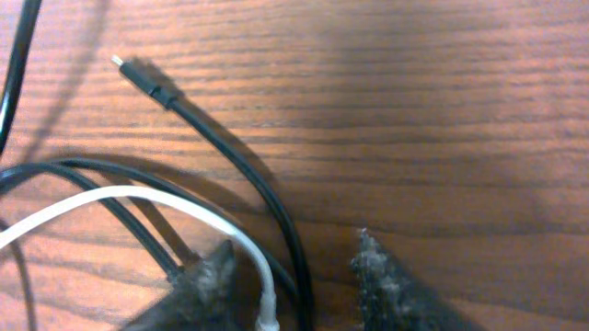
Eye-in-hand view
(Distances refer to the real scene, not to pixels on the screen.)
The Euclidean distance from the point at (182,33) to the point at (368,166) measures 4.0 inches.
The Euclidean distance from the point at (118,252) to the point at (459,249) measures 4.8 inches.
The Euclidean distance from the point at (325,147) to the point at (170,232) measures 2.6 inches.
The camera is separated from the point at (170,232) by 4.4 inches.
